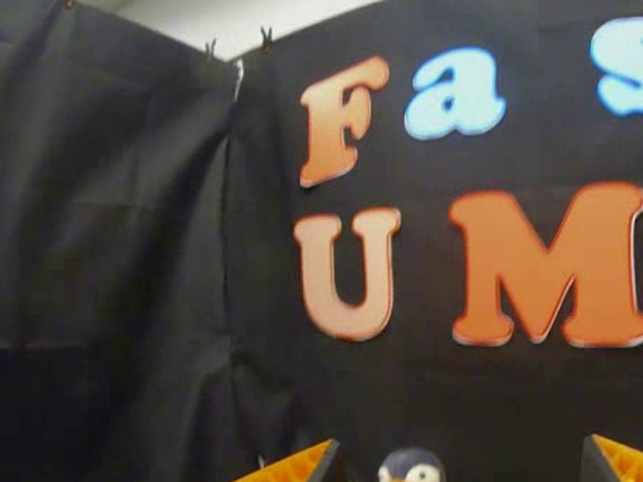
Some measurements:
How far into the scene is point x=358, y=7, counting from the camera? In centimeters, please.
Around 123.4 centimeters

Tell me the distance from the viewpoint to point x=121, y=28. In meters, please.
Around 1.244 meters

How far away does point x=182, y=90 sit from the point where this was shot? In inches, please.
Around 55.4 inches

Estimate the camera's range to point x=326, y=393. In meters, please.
Around 1.138 meters

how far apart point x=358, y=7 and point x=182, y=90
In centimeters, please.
Around 62.7 centimeters

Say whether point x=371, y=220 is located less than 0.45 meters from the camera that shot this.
No

